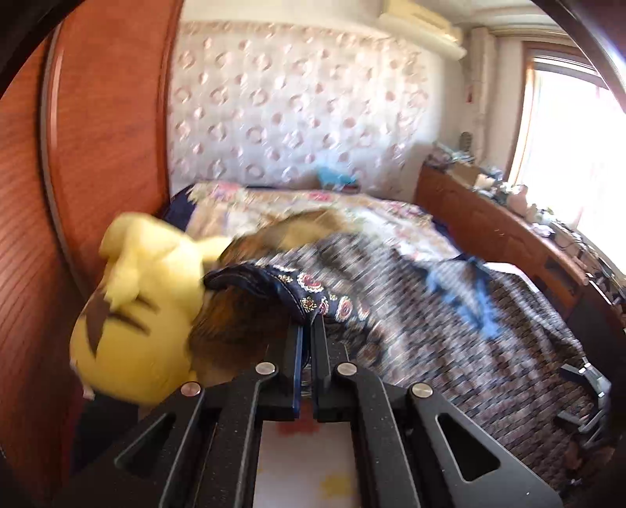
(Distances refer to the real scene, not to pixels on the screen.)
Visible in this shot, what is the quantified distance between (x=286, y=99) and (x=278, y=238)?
1.77 metres

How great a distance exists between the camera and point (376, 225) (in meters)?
1.14

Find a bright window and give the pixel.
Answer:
[568, 125]

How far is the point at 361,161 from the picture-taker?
74.99 inches

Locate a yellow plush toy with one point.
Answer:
(136, 312)

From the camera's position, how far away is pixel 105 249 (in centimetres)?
34.3

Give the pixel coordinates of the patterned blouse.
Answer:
(297, 289)

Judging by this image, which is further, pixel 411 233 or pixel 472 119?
pixel 472 119

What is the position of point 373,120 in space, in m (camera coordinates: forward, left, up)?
(1.696, -0.554, 1.185)

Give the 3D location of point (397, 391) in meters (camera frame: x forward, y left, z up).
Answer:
(0.072, -0.032, -0.045)

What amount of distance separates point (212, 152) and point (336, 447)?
6.695ft

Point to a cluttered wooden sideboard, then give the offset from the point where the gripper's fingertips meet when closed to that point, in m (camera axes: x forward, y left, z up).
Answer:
(489, 230), offset (1.149, -1.233, 0.253)

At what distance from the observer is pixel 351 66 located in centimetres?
142.0

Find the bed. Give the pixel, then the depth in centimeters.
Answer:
(391, 219), 123.2 centimeters

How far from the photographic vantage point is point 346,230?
1.142ft

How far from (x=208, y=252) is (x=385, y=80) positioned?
6.454 ft

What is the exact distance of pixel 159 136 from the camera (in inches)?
31.99

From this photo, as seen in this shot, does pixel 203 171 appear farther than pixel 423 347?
Yes

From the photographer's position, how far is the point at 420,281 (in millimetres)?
354

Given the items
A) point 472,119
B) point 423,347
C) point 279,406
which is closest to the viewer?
point 279,406

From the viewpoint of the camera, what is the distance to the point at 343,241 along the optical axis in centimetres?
31.6

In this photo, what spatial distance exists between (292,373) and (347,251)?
23.8 centimetres
